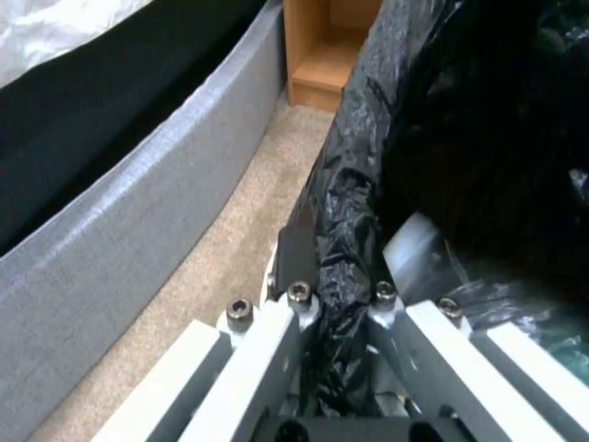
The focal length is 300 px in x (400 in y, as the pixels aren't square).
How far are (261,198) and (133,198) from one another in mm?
269

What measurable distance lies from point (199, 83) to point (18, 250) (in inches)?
13.46

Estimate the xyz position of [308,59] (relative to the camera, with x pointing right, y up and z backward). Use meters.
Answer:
(0.040, 0.344, -0.856)

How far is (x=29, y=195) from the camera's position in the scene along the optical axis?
37.2 cm

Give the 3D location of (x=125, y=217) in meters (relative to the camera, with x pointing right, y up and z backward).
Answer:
(-0.252, 0.004, -0.445)

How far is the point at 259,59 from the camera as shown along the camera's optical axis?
0.690 meters

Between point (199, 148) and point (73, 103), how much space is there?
7.62 inches

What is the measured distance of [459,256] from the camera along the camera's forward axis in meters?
0.220

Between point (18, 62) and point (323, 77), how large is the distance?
2.079 feet

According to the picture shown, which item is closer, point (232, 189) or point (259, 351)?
point (259, 351)

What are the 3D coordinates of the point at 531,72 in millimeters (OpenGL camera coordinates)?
(139, 65, -175)

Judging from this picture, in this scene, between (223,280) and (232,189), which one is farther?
(232,189)

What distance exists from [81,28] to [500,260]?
0.472 meters

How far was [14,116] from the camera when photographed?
33.5 cm

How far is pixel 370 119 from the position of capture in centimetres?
12.8

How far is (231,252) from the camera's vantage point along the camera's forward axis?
58.1 centimetres

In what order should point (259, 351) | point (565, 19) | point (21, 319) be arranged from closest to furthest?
1. point (259, 351)
2. point (565, 19)
3. point (21, 319)

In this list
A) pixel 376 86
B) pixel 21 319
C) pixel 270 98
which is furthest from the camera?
pixel 270 98

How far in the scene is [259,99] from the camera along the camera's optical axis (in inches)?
28.35

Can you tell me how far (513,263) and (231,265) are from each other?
17.61 inches

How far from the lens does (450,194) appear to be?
21.3cm

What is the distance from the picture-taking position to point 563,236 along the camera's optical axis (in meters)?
0.198

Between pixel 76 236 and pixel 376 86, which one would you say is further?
pixel 76 236
